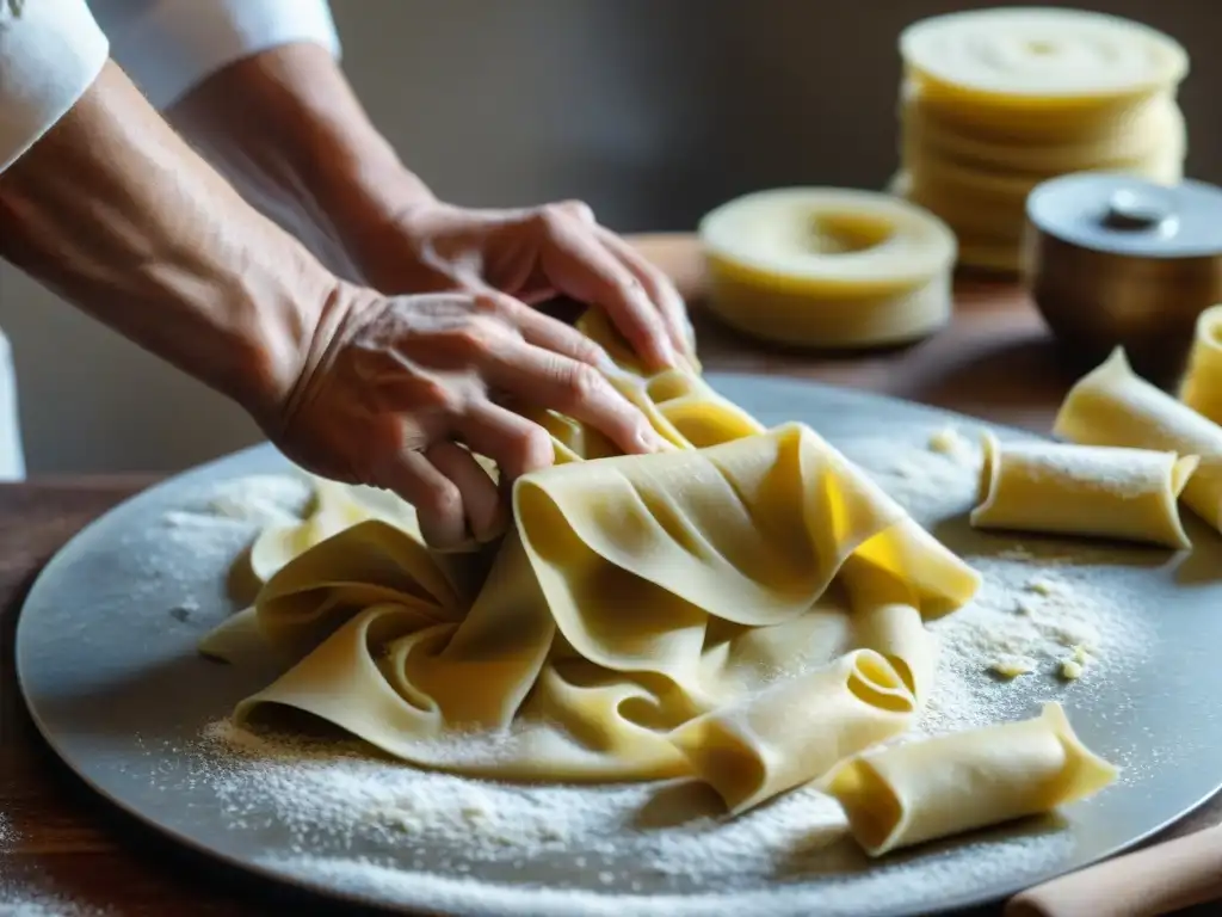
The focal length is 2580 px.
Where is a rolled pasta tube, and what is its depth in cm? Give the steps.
Location: (964, 781)
Edge pixels: (843, 806), (1111, 764)
Size in the image = √((1111 − 843)² + (806 − 764)²) = 271 px
Physical size ≈ 10.7 cm
Distance from the camera = focal length × physical size ÷ size in the image = 2580 × 10.7 ÷ 271 = 101.9 cm
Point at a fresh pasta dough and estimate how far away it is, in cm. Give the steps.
Location: (629, 619)
Edge pixels: (214, 631), (1069, 734)
Size in the image = √((1069 − 214)² + (734 − 631)²) = 861 px
Physical size ≈ 37.5 cm
Distance from the camera = focal length × physical size ÷ size in the image = 2580 × 37.5 ÷ 861 = 112.4 cm
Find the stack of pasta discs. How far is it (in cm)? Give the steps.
Location: (1030, 115)
Edge pixels: (901, 157), (1186, 63)
Size in the image = √((1186 − 901)² + (157 − 63)²) = 300 px
Physical size ≈ 19.0 cm
Distance from the camera = focal length × physical size ÷ size in the image = 2580 × 19.0 ÷ 300 = 163.4 cm
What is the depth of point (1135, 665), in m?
1.129
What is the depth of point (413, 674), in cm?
110.8
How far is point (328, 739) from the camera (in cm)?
108.2
